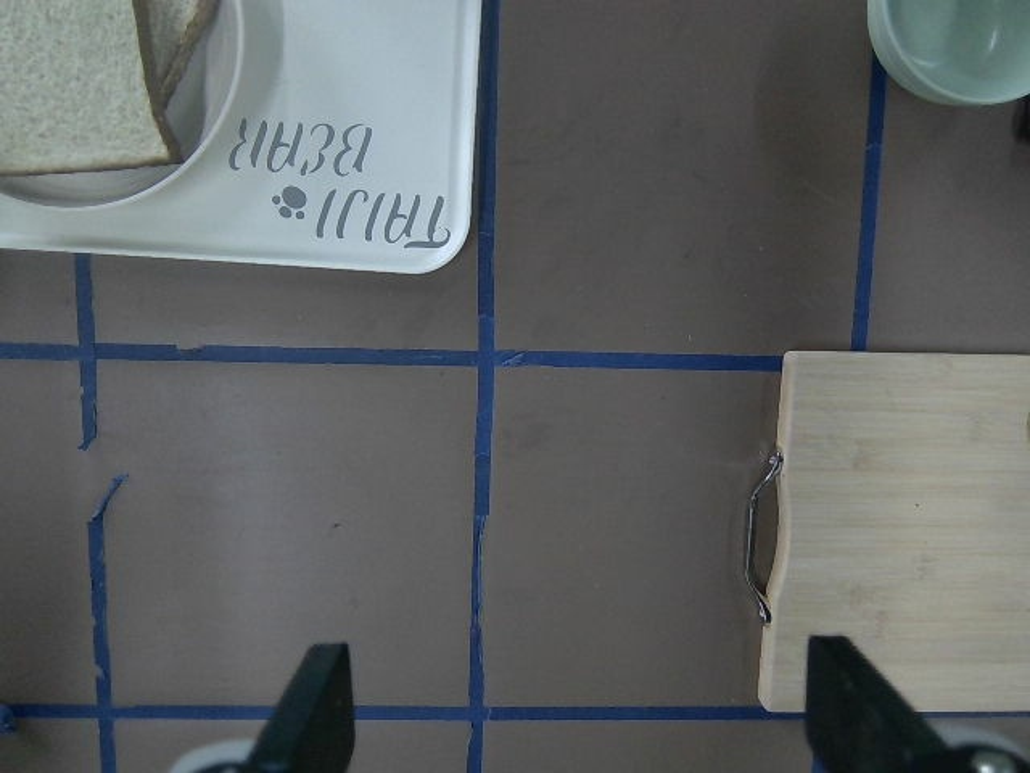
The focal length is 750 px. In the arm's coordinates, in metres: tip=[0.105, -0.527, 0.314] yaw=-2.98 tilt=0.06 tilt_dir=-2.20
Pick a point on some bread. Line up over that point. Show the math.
Bread: at (81, 111)
Where the gripper would land: (519, 441)
Offset right in the image ≈ -0.237 m
Offset up in the image ≈ 0.194 m
Image right, in the arm's axes = (cos(yaw), sin(yaw)) = (cos(-2.98), sin(-2.98)) = (-0.987, -0.161)
Image up, in the arm's axes = (-sin(yaw), cos(yaw)) = (0.161, -0.987)
Move = offset right × image right + offset up × image up = -0.237 × (-0.987, -0.161) + 0.194 × (0.161, -0.987) = (0.265, -0.153) m
Target = tip + move = (0.105, -0.527) + (0.265, -0.153) = (0.370, -0.680) m
Length of the move = √(0.265² + (-0.153)²) = 0.306 m
Lined up already (within 0.02 m)? 0.306 ≥ 0.02, so no
